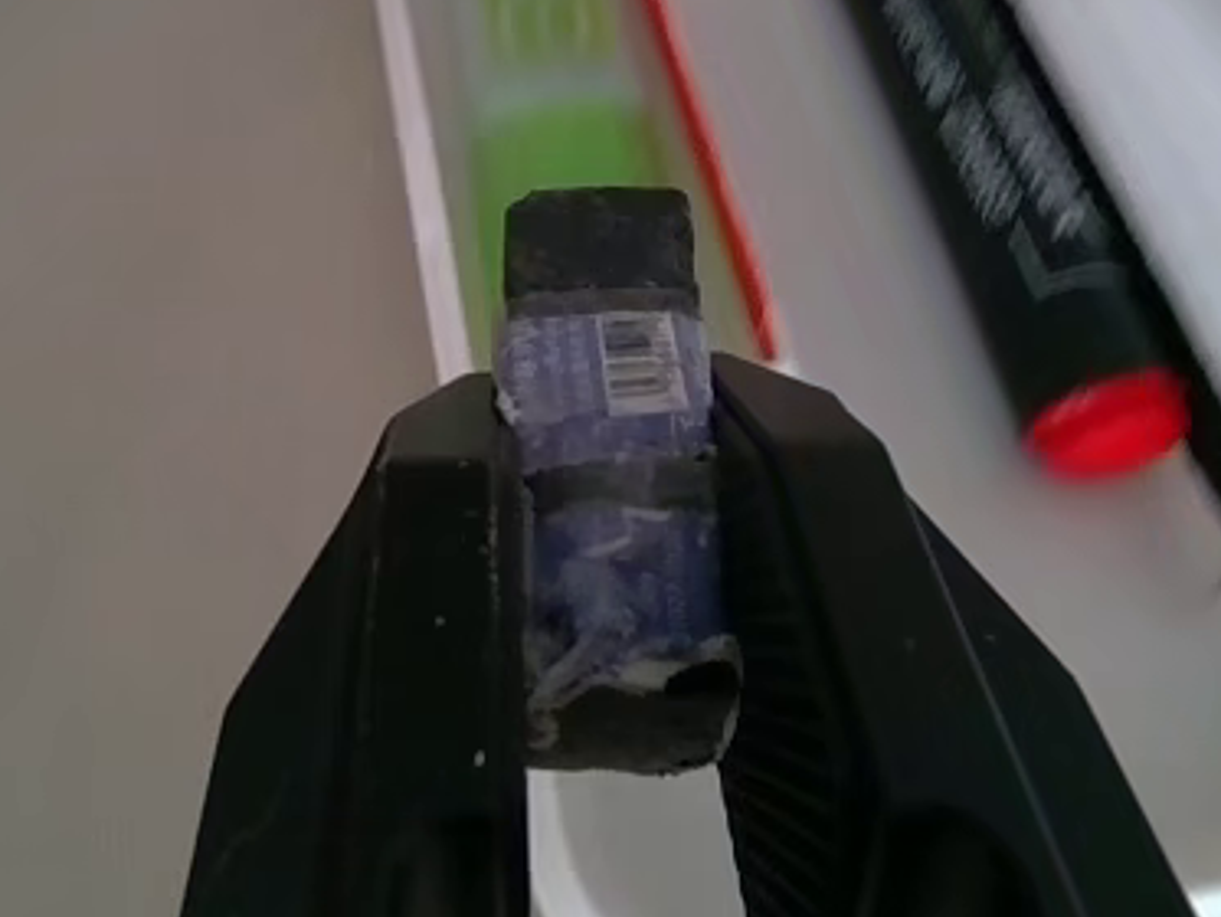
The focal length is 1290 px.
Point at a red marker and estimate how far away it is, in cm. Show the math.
Location: (973, 217)
Edges: (903, 147), (1036, 91)
Apparent size = √((1036 - 903)² + (147 - 91)²) = 144 px
Physical size ≈ 1.8 cm
Depth = focal length × physical size / apparent size = 1290 × 1.8 / 144 = 16.1 cm
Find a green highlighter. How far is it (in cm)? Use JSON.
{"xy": [535, 1], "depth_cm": 19.1}
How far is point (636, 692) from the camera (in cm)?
8.0
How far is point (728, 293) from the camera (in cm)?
17.1
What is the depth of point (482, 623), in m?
0.066
